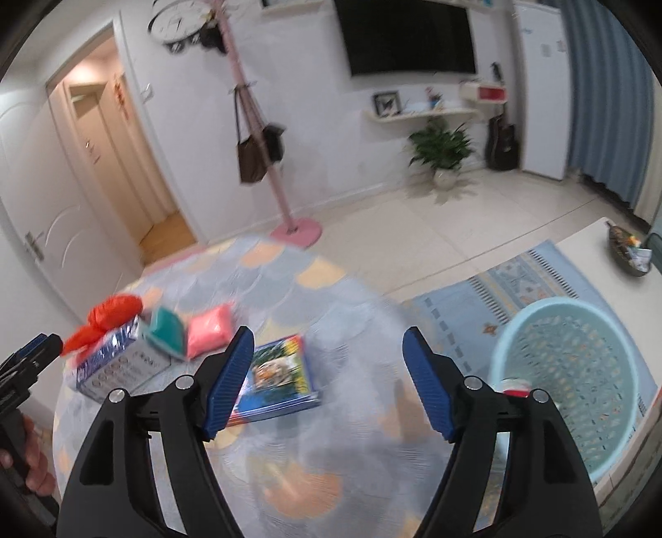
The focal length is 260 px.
[request] Report the depth value at the point at (437, 332).
A. 0.54 m
B. 0.75 m
[reply] A
[request] Who is nearer to the camera, the point at (495, 218) or the point at (493, 339)?
A. the point at (493, 339)
B. the point at (495, 218)
[reply] A
[request] Can you tell me which is farther away, the point at (303, 133) or the point at (429, 475)?
A. the point at (303, 133)
B. the point at (429, 475)
[reply] A
